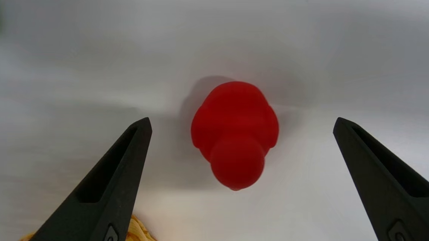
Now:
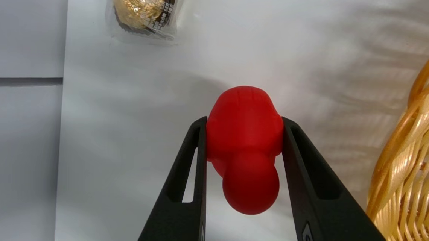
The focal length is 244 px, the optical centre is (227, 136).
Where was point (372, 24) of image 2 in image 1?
[15, 213]
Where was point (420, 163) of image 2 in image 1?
out of view
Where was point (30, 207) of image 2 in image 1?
out of view
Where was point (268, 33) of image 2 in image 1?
out of view
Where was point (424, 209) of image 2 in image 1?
out of view
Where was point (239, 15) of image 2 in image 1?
out of view
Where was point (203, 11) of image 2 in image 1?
out of view
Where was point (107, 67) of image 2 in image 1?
out of view
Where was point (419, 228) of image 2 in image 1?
out of view
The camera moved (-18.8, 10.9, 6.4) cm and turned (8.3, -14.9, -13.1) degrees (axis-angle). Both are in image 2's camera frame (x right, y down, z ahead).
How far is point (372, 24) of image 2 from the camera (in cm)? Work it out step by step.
In image 1: (15, 213)
Lens distortion: small
With the camera's turn undone = (15, 213) rotated by (-8.3, 14.9, 13.1) degrees = (88, 199)
Disparity in x = 88 - 372 = -284 px
Pixels from centre = 88 - 227 = -139 px
Depth = (focal length * move right - pixels from centre * move ahead) / disparity = (244 * (-18.8) - (-139) * 6.4) / (-284) = (-4587.2 - (-889.6)) / (-284) = -3697.6 / (-284) = 13.0 cm
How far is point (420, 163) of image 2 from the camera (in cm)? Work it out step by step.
In image 1: out of view, so can't triangulate
Depth by eye ≈ 12.1 cm
